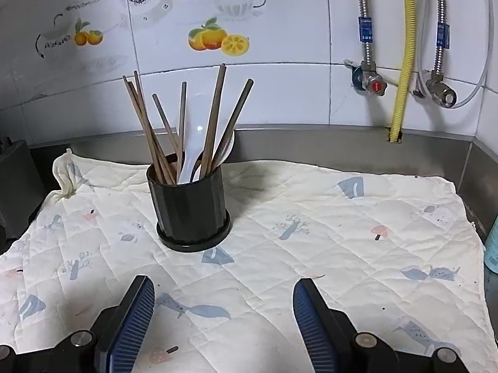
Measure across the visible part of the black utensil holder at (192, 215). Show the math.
Physical span ≈ 9.7 cm
Edge pixels: (155, 211), (224, 199)
Span in the image = √((224 − 155)² + (211 − 199)²) = 70 px
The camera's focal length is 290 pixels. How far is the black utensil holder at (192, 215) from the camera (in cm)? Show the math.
Distance = focal length × physical span / span in the image = 290 × 9.7 / 70 = 40.2 cm
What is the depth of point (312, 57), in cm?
41.2
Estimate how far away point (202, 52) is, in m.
0.437
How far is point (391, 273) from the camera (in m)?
0.329
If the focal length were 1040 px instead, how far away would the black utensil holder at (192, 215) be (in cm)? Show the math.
Distance = focal length × physical span / span in the image = 1040 × 9.7 / 70 = 144.1 cm
